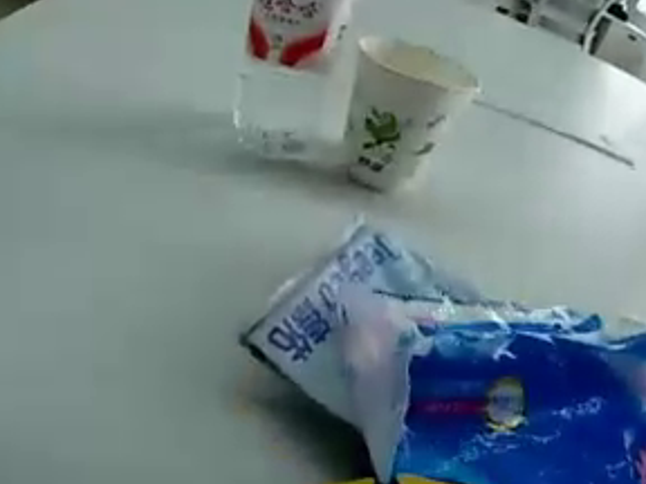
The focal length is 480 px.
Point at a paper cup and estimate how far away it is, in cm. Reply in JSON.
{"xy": [409, 90], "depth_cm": 23.6}
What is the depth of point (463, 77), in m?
0.27
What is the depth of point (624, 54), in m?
2.87
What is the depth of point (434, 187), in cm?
31.5
